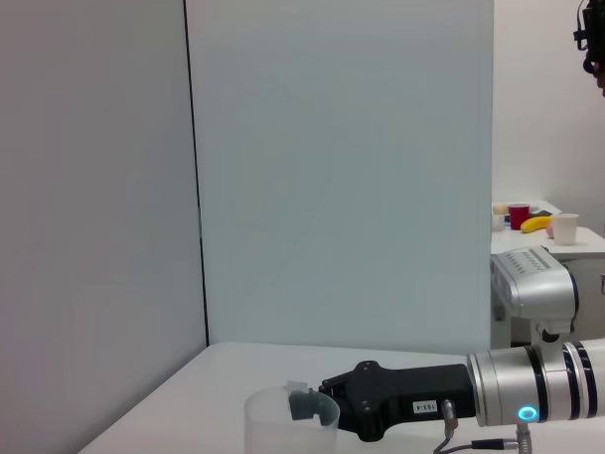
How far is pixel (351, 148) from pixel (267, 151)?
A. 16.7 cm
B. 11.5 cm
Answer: B.
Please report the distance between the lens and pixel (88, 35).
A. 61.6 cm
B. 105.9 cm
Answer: A.
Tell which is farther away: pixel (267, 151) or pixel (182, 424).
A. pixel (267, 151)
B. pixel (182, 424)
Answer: A.
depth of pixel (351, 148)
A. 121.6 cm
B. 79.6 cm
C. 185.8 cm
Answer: B.
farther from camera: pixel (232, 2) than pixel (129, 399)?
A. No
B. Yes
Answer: B.
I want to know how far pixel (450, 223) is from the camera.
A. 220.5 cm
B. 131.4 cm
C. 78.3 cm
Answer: C.
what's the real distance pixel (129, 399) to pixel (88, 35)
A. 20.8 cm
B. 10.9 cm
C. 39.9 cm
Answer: C.
